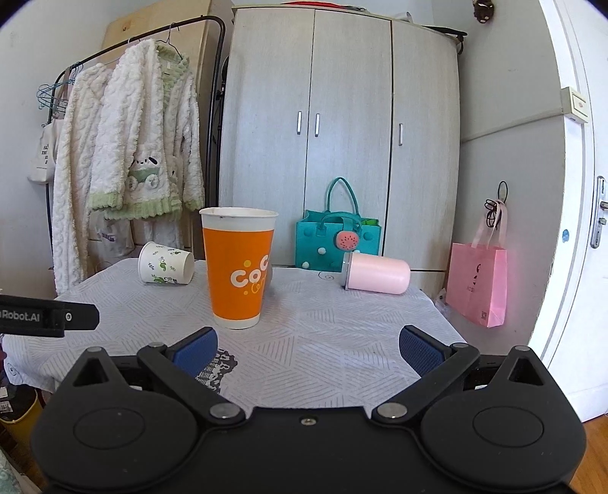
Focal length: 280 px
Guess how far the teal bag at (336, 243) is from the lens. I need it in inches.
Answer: 37.6 in
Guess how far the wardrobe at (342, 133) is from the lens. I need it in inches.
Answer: 41.4 in
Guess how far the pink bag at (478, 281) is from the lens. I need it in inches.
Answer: 34.1 in
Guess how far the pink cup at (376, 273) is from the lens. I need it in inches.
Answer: 17.6 in
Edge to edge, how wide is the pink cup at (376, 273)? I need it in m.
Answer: 0.059 m
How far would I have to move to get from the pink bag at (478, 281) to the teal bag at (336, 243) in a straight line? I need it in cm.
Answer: 52.5 cm
